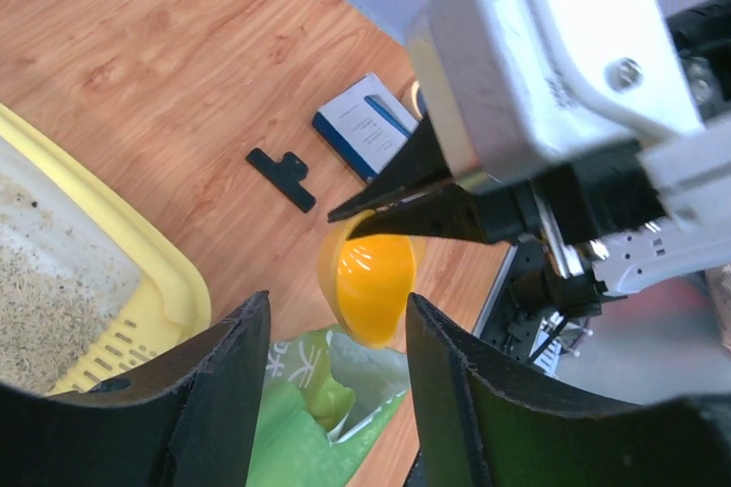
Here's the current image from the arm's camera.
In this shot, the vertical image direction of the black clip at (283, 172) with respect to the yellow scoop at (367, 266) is up.
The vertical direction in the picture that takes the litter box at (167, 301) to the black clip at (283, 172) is up.
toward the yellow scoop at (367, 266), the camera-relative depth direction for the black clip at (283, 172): closer
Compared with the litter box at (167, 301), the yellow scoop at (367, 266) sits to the right in the photo.
